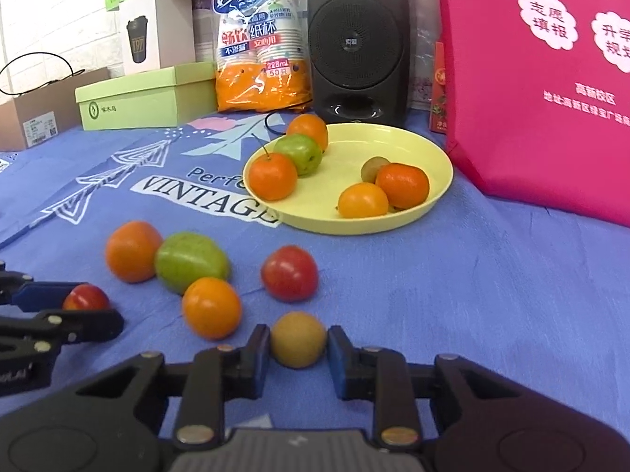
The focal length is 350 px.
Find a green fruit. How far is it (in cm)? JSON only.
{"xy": [187, 256], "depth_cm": 19.4}
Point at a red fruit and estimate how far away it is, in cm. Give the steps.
Location: (288, 271)
Edge pixels: (270, 255), (312, 296)
Apparent span = √((312 − 270)² + (296 − 255)²) = 59 px
True span ≈ 3.3 cm
Depth = focal length × true span ÷ apparent span = 350 × 3.3 ÷ 59 = 19.6 cm
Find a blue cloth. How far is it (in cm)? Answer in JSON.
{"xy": [557, 300], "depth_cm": 17.3}
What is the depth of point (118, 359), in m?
0.165
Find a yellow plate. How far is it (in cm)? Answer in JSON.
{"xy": [312, 218], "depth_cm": 24.1}
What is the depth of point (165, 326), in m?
0.186
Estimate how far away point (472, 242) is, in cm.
22.8
